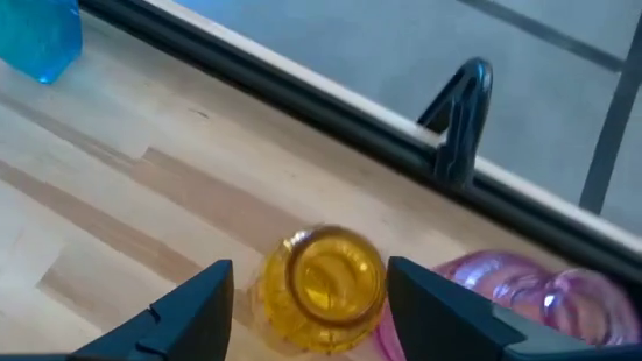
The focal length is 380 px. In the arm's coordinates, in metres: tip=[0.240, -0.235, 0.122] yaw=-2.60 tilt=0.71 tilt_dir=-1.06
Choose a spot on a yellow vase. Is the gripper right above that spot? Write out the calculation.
Yellow vase: pixel (326, 280)
Going straight down, the gripper lands at: (301, 292)
Gap right in the image ≈ 0.010 m
Gap up in the image ≈ 0.005 m
Image right, in the arm's axes = (cos(yaw), sin(yaw)) = (cos(-2.60), sin(-2.60)) = (-0.857, -0.516)
Image up, in the arm's axes = (-sin(yaw), cos(yaw)) = (0.516, -0.857)
Move = gap right × image right + gap up × image up = 0.010 × (-0.857, -0.516) + 0.005 × (0.516, -0.857) = (-0.006, -0.009) m
Goal = tip + move = (0.240, -0.235) + (-0.006, -0.009) = (0.234, -0.244) m
Length of the move = √((-0.006)² + (-0.009)²) = 0.011 m
Lined up (within 0.02 m)? 0.011 < 0.02, so yes
